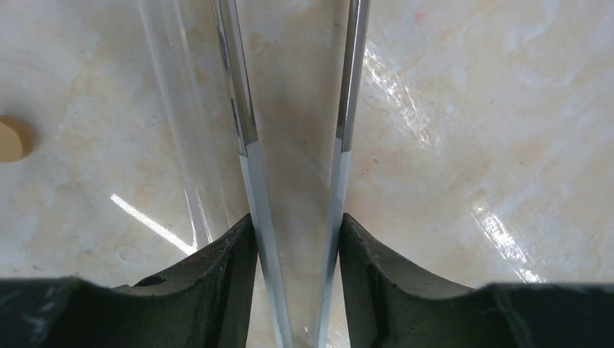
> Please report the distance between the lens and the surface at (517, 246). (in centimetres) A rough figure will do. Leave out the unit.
16
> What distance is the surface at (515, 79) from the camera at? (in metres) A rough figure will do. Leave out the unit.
0.13
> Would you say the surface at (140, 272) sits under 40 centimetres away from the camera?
yes
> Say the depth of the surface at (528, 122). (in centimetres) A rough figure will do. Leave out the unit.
14
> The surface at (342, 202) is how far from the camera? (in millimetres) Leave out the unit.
150
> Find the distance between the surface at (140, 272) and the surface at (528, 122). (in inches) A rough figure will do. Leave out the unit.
8
